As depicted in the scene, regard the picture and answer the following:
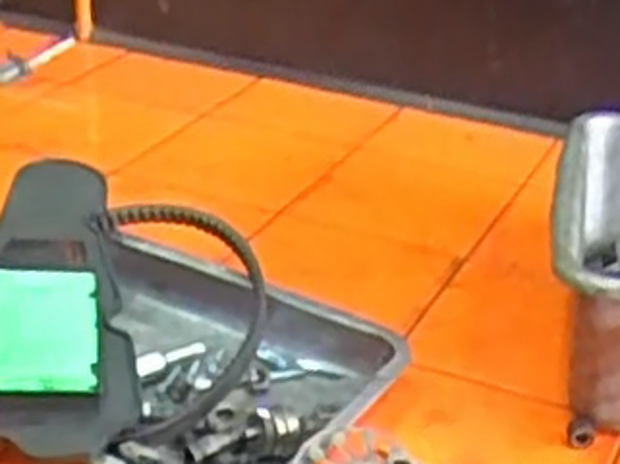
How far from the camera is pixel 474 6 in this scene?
1306 mm

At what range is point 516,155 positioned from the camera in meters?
1.300

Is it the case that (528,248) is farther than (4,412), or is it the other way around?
(528,248)

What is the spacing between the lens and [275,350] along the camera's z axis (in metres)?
0.909

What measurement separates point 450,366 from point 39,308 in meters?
0.324

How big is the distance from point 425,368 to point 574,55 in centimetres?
56.3

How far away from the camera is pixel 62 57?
58.00 inches

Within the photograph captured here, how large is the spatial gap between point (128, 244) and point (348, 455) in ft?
1.039

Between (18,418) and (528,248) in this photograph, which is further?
(528,248)

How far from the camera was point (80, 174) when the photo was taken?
1.032 metres

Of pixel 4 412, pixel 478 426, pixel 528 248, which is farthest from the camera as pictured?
pixel 528 248

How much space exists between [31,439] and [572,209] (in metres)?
0.422

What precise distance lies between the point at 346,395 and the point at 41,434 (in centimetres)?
24.9

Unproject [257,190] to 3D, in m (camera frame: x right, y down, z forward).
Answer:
(-0.054, -0.042, 1.232)

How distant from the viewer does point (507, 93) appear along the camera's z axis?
134.9cm

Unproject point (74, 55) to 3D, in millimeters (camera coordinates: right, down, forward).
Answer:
(-293, -218, 1490)

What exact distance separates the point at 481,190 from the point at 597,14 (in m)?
0.245

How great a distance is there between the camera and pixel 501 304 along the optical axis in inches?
39.96

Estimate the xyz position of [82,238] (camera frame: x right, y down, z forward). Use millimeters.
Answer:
(-189, 6, 981)

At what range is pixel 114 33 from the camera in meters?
1.589

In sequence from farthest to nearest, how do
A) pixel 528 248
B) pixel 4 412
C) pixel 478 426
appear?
pixel 528 248 > pixel 478 426 > pixel 4 412

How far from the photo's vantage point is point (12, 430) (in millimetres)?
763

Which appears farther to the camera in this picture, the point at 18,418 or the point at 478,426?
the point at 478,426
